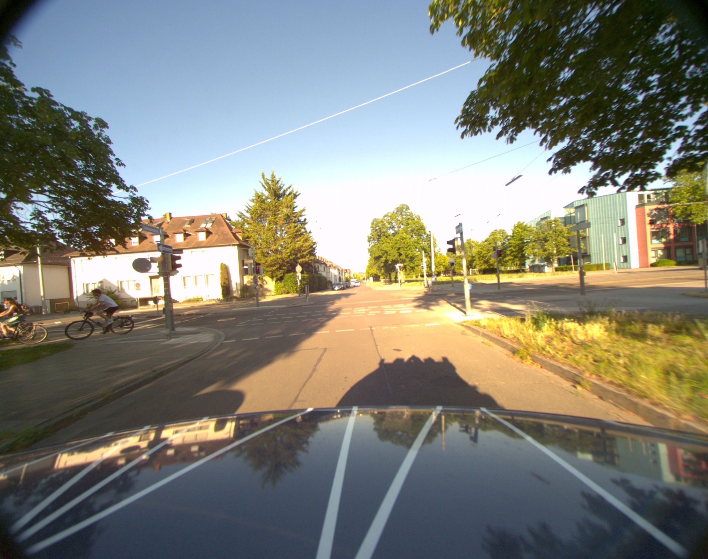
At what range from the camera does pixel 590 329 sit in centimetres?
512

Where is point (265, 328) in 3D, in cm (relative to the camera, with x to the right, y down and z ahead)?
(-365, 186, 1006)

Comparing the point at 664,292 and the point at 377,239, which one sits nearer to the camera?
the point at 664,292

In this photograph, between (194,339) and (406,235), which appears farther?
(406,235)

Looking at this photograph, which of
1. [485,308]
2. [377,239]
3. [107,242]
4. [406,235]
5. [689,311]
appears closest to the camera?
[689,311]

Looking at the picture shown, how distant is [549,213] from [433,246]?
142ft

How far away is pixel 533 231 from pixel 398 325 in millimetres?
45105

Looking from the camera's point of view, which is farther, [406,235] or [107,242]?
[406,235]

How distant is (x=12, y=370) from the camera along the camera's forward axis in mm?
5887

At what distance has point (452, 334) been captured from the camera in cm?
734

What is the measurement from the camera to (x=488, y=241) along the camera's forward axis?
58886 millimetres

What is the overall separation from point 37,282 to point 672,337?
58.1 m

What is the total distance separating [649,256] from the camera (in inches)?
1620

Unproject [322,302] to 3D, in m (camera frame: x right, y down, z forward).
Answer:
(-2.62, 1.60, 20.11)

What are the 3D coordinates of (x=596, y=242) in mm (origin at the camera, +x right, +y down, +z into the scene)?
(46876, -7806, 48403)

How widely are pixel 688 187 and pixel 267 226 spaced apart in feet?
203

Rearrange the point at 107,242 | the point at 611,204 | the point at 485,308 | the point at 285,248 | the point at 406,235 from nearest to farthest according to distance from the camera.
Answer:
1. the point at 107,242
2. the point at 485,308
3. the point at 285,248
4. the point at 406,235
5. the point at 611,204

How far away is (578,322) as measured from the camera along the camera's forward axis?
691cm

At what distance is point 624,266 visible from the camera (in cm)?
4359

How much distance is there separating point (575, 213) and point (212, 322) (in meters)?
68.1

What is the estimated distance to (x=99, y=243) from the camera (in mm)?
9076

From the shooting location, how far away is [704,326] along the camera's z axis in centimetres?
540

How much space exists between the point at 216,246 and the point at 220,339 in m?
29.0
